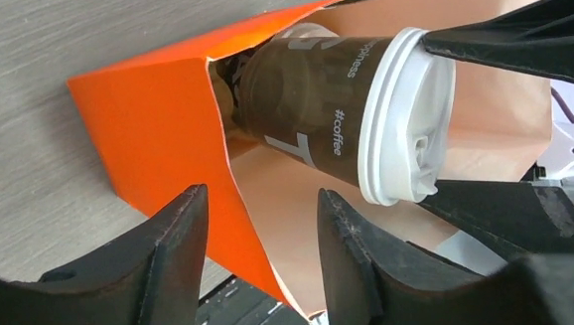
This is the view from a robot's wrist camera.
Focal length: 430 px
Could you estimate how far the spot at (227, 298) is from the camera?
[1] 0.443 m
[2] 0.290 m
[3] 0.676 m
[1] 0.443 m

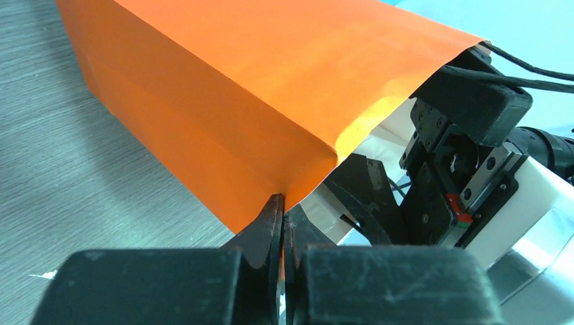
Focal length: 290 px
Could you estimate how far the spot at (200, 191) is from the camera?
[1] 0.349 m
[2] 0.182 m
[2] 0.182 m

